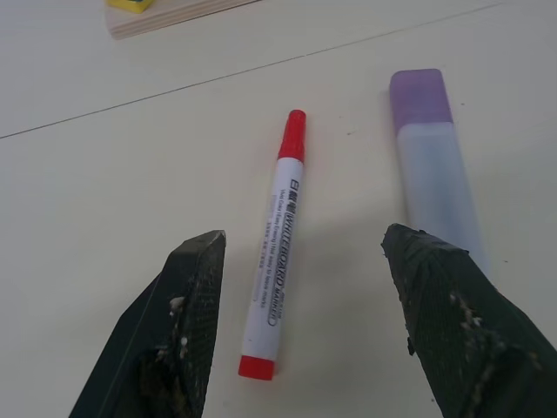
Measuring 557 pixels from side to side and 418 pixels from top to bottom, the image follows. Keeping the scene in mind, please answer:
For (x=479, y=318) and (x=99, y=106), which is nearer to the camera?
(x=479, y=318)

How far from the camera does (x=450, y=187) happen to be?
15.7 centimetres

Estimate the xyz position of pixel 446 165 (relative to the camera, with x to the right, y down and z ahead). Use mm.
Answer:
(79, -22, 162)

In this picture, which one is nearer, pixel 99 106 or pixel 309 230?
pixel 309 230

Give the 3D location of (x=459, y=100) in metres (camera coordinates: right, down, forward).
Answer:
(0.105, -0.064, 0.196)

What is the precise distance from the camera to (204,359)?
0.256 ft

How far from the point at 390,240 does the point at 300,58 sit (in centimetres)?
16.7

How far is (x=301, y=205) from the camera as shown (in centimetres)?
18.0

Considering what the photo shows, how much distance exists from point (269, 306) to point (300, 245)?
0.039m

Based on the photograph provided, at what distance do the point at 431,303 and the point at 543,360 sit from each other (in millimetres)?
23

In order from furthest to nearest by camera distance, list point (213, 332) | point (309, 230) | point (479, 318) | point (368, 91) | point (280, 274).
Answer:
point (368, 91)
point (309, 230)
point (280, 274)
point (213, 332)
point (479, 318)

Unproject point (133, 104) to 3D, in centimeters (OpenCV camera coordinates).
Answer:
(-9.8, -7.3, 23.3)

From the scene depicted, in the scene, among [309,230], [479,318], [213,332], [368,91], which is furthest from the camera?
[368,91]

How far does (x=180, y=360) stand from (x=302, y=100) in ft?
0.581

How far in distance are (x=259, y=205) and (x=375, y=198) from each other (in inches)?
2.35

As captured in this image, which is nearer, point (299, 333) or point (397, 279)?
point (397, 279)

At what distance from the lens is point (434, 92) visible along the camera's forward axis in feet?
0.578

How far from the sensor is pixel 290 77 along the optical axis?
22.0 cm

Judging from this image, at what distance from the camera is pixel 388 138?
0.190m

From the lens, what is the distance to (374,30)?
228mm

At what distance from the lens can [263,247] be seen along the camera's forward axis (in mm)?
155

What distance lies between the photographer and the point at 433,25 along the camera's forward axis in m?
0.223

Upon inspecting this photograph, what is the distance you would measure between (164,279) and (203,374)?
0.024 meters
